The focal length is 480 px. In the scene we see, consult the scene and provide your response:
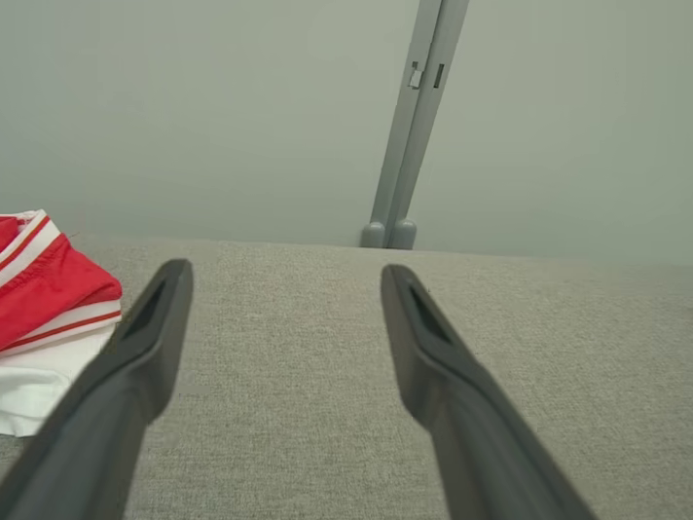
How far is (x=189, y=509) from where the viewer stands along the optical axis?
0.667 feet

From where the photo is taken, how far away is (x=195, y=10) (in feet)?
1.721

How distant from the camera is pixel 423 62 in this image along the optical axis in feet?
2.142

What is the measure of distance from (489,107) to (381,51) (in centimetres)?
18.7

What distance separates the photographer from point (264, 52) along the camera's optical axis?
0.573m

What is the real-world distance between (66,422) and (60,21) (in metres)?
0.597

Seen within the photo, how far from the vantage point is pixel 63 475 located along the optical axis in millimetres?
58

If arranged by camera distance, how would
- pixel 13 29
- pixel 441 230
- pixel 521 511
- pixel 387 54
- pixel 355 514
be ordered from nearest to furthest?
pixel 521 511
pixel 355 514
pixel 13 29
pixel 387 54
pixel 441 230

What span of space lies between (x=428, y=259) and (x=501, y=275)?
0.063 meters

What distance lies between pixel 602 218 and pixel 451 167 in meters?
0.292

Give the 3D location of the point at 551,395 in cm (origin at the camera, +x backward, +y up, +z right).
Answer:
(-31.6, -8.5, 12.7)

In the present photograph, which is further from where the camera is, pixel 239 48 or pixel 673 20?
pixel 673 20

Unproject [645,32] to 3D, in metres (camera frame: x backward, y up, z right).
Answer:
(-0.693, 0.313, 0.408)

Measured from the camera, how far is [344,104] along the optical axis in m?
0.642

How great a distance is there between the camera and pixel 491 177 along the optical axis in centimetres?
76.5

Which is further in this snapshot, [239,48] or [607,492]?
[239,48]

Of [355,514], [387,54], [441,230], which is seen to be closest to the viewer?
[355,514]

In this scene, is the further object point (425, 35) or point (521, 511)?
point (425, 35)

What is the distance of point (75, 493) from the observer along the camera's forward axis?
57mm

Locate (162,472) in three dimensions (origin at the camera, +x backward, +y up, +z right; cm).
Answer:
(-21.4, -10.2, -8.7)

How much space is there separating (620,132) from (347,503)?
0.742m

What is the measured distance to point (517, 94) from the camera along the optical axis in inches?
27.68

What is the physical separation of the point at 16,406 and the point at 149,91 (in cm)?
46.3
